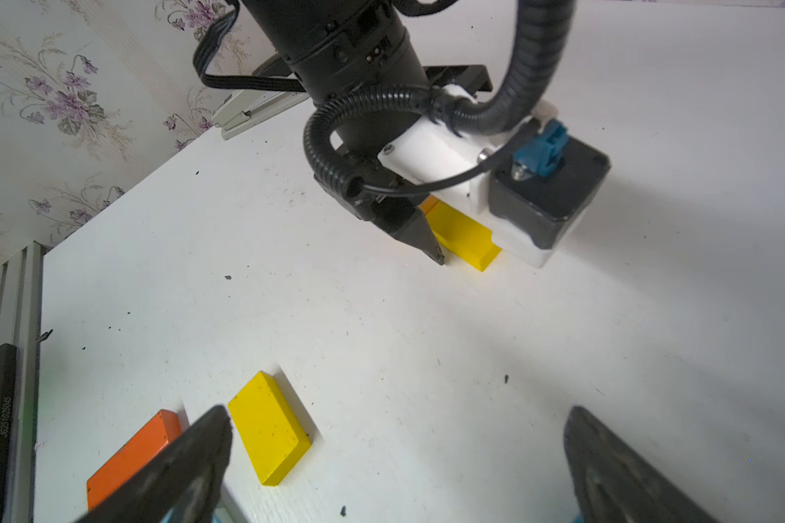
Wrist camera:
(1) can u tell if the yellow block at (270, 431) is left or right of gripper
Solution: left
(2) The yellow block at (270, 431): still ahead of the fingertips after they advance 5.6 in in the direction they face?
Solution: no
(3) In the end effector frame, what up/down move lines me up with the yellow block at (270, 431), in inches? Use signs: + is down.
Solution: +4.3
